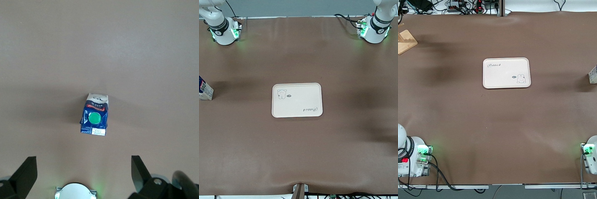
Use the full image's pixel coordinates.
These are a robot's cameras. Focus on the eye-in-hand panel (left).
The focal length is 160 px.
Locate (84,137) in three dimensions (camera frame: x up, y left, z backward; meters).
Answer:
(-0.160, 0.062, -0.673)

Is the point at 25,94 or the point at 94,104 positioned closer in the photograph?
the point at 94,104

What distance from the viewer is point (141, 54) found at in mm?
603

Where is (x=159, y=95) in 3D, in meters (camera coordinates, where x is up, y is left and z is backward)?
(0.015, -0.233, -0.635)

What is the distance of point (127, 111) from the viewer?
0.649 metres

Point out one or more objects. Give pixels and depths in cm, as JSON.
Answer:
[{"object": "carton", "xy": [95, 115], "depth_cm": 44.5}]

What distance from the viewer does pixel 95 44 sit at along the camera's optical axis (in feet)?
1.955

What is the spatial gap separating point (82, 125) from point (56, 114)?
0.776 ft

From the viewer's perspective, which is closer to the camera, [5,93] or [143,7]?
[143,7]

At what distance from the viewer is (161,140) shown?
0.675 meters

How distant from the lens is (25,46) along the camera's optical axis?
0.596 metres

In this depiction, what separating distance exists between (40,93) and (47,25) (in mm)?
256

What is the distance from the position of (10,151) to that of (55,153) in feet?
0.647

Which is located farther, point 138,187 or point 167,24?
point 167,24

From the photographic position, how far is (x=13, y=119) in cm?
65.7

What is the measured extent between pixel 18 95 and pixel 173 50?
62.4 centimetres

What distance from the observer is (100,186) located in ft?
2.373

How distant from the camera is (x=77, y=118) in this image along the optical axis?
0.655 meters
